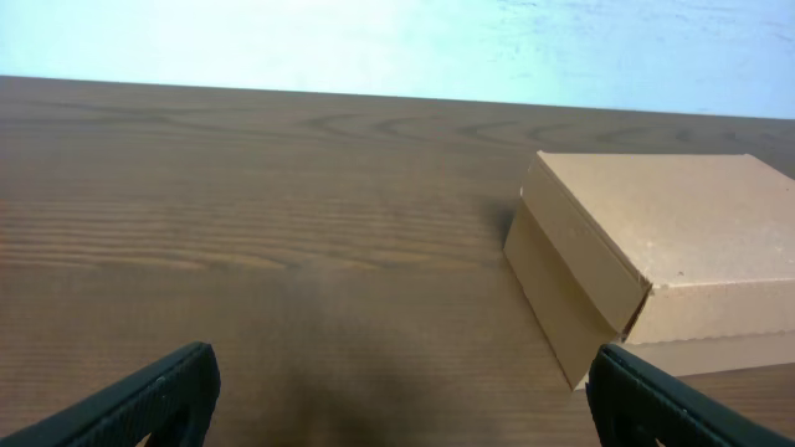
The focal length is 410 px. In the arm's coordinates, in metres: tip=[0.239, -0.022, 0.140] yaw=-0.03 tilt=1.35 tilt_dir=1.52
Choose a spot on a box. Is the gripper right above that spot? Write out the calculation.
Box: at (650, 243)
Spot straight below the gripper: below the picture
Gap right in the picture ~ 0.142 m
Gap up in the picture ~ 0.112 m
Picture right, in the arm's axes = (cos(yaw), sin(yaw)) = (cos(-0.03), sin(-0.03)) = (1.000, -0.030)
Picture up, in the arm's axes = (-sin(yaw), cos(yaw)) = (0.030, 1.000)
Move = gap right * picture right + gap up * picture up = 0.142 * (1.000, -0.030) + 0.112 * (0.030, 1.000) = (0.145, 0.108) m
New position = tip + move = (0.239, -0.022) + (0.145, 0.108) = (0.384, 0.086) m
Length of the move = sqrt(0.145**2 + 0.108**2) = 0.181 m
Lined up (within 0.02 m)? 0.181 >= 0.02, so no
